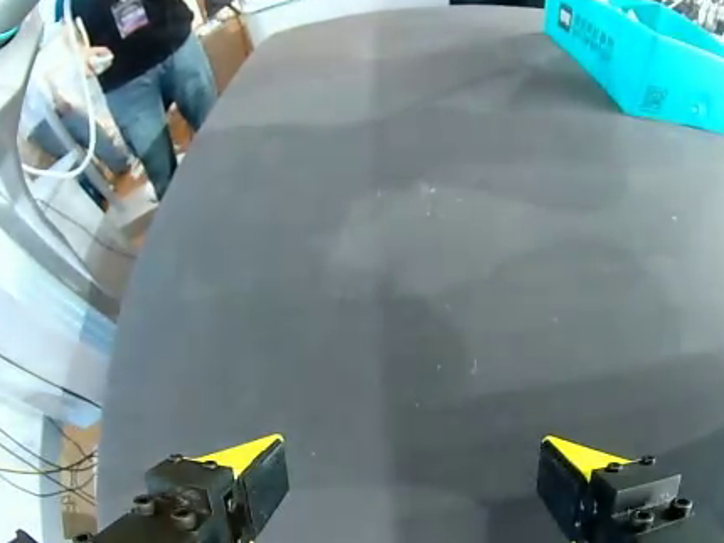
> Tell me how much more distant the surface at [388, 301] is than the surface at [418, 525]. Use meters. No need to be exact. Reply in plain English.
Relative to the camera, the surface at [388, 301] is deeper than the surface at [418, 525] by 0.09 meters.
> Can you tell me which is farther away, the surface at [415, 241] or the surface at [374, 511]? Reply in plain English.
Looking at the surface at [415, 241] and the surface at [374, 511], the one further back is the surface at [415, 241].
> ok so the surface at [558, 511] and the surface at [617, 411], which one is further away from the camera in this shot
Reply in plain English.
Measured from the camera, the farther of the surface at [558, 511] and the surface at [617, 411] is the surface at [617, 411].
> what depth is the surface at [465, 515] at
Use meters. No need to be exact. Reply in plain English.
Along the camera's viewing axis, the surface at [465, 515] is 0.18 meters out.
